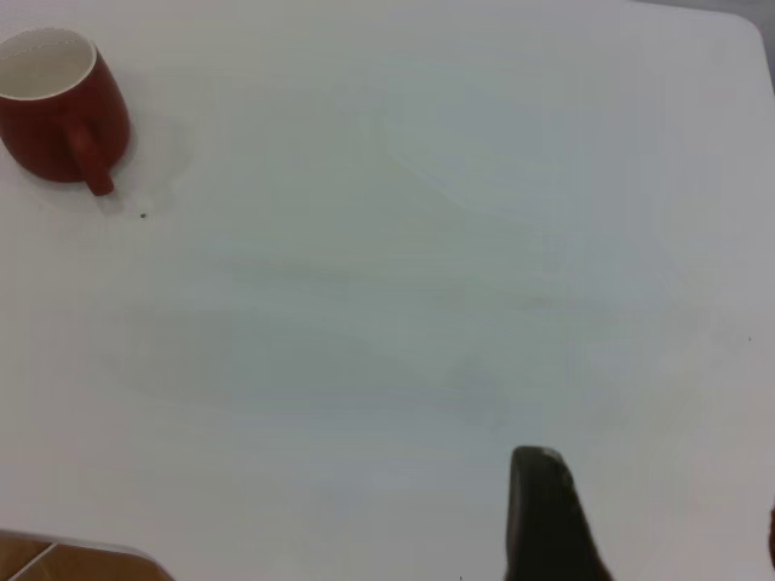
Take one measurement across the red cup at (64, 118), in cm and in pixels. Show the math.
Real size ≈ 10.9 cm
Opposite edges: (64, 30), (64, 182)
Size in pixels = 182 − 30 = 152 px
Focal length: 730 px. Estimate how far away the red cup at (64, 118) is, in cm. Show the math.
Depth = focal length × real size ÷ size in pixels = 730 × 10.9 ÷ 152 = 52.3 cm
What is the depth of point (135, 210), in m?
0.560
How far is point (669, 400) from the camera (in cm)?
49.1
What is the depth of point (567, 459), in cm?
46.9
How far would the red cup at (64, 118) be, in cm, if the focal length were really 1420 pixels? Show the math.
Depth = focal length × real size ÷ size in pixels = 1420 × 10.9 ÷ 152 = 101.8 cm
